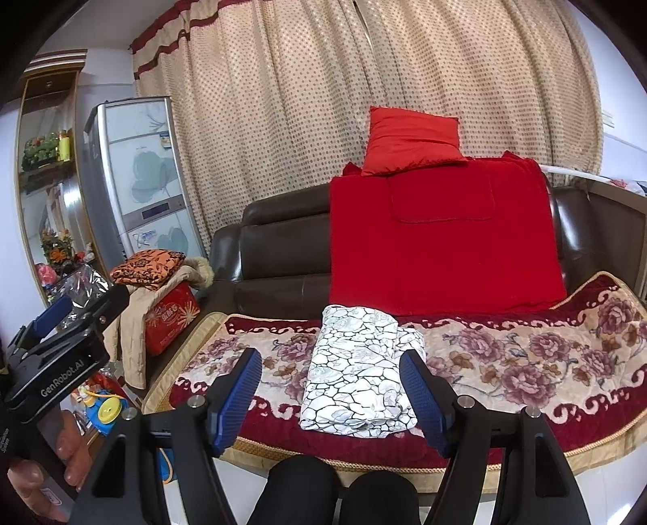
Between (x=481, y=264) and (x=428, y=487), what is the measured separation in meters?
0.69

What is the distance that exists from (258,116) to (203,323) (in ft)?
3.35

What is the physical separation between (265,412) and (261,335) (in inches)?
14.39

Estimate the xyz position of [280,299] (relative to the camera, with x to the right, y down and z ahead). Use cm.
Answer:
(-18.7, 5.7, 97.9)

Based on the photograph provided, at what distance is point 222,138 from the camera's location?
110.4 centimetres

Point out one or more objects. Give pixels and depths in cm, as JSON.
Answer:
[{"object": "floral sofa cover", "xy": [525, 359], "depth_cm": 44.6}, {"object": "red box", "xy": [170, 318], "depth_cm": 80.5}]

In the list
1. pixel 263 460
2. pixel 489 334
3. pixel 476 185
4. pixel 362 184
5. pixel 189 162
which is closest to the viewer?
pixel 263 460

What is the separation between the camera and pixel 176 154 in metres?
1.14

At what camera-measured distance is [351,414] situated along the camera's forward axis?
0.40 meters

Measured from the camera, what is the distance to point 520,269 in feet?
2.21

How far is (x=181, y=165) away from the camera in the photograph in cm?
119.3

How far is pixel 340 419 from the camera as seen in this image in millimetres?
406

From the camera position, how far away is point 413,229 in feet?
2.74

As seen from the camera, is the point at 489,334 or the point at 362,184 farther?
the point at 362,184

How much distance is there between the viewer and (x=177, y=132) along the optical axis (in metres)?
1.10

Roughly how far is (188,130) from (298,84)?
71.9cm

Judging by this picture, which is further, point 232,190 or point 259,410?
point 232,190

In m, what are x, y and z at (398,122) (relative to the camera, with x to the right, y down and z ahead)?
(0.305, -0.699, 0.883)
